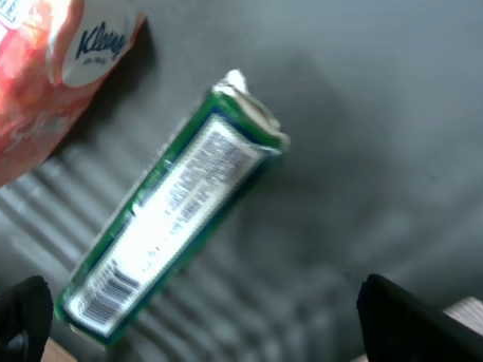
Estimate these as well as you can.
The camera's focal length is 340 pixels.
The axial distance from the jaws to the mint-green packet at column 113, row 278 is 12 mm.
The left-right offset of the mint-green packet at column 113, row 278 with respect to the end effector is 29 mm to the left.
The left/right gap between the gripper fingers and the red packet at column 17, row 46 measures 39 mm to the left.
